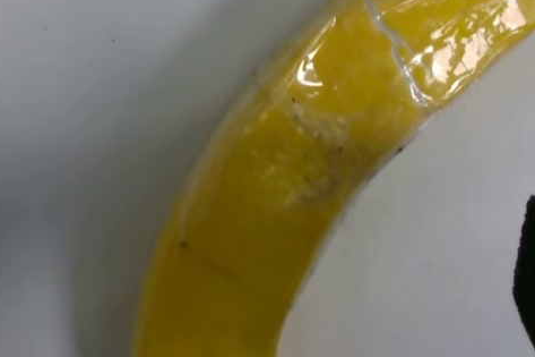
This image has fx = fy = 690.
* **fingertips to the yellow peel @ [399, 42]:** 5 cm
